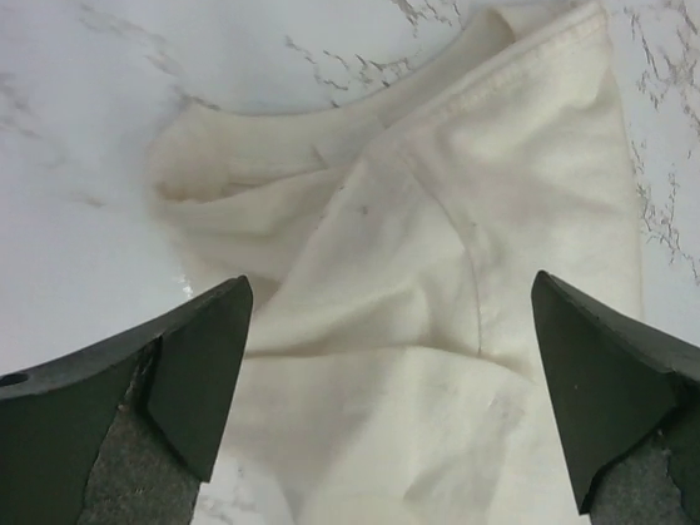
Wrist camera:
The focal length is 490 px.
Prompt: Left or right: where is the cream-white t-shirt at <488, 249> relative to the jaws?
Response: right

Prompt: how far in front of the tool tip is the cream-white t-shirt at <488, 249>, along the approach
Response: 6.2 centimeters

